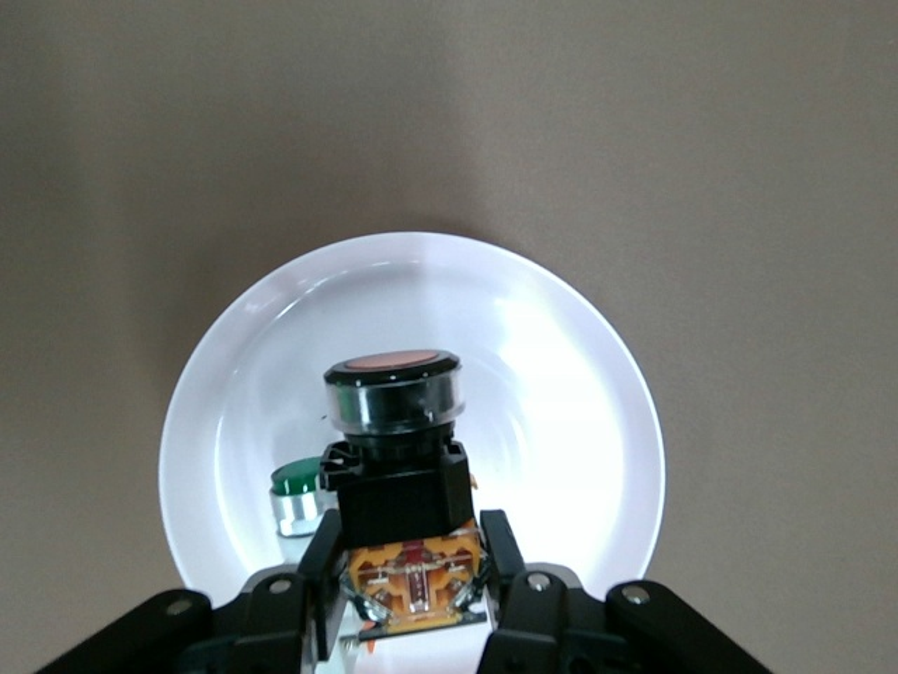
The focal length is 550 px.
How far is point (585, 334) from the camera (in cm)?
20.1
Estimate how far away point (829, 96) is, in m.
0.20
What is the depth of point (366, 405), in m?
0.13
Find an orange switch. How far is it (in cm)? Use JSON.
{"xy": [396, 464], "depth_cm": 13.0}
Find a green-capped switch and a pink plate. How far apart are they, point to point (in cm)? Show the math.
Green-capped switch: pixel (298, 494), depth ≈ 18.5 cm
Pink plate: pixel (561, 379), depth ≈ 20.7 cm
Gap across the image ≈ 10.2 cm
Depth gap = 20.7 - 18.5 = 2.2 cm
Total distance = √(gap across the image² + depth gap²) = √(10.2² + 2.2²) = 10.4 cm
